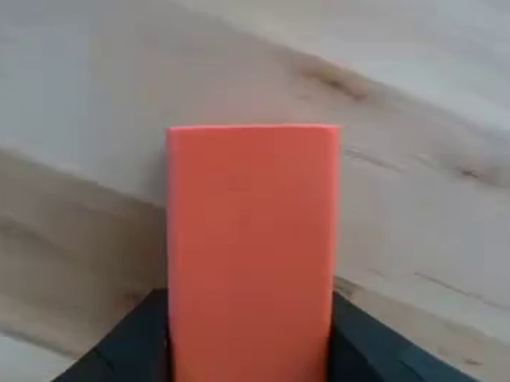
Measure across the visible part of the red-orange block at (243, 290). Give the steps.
True span ≈ 2.7 cm
Opposite edges: (169, 290), (332, 290)
Span in the image = 332 - 169 = 163 px
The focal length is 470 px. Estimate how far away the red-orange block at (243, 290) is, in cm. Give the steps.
Depth = focal length · true span / span in the image = 470 · 2.7 / 163 = 7.8 cm
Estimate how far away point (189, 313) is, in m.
0.080
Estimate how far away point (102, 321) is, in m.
0.116
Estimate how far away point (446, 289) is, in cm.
10.9
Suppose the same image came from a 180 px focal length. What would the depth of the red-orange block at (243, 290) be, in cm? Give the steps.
Depth = focal length · true span / span in the image = 180 · 2.7 / 163 = 3.0 cm
